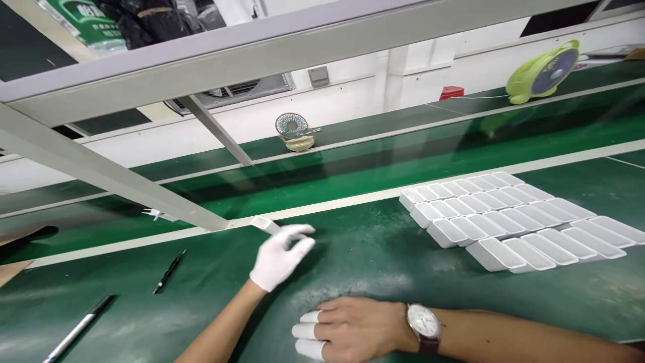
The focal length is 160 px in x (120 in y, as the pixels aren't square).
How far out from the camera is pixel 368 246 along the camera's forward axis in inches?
14.06

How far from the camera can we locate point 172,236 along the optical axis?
50.2 centimetres

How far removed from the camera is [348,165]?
4.879 ft

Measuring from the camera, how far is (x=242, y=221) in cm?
49.7

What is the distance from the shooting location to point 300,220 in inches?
18.11

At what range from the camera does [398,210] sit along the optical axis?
42.3cm

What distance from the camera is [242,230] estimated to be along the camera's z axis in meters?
0.472

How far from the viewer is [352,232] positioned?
0.394 m

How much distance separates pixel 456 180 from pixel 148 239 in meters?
0.947

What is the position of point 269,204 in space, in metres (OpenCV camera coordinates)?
(-0.196, 0.100, 0.554)

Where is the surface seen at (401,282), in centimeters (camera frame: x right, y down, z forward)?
(14.3, 24.5, 29.5)

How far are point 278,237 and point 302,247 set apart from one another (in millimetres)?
52

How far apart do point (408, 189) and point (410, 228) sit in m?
0.128

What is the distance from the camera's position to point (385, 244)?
1.165ft

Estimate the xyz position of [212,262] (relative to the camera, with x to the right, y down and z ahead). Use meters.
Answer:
(-0.289, 0.272, 0.406)

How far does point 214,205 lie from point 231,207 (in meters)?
0.104
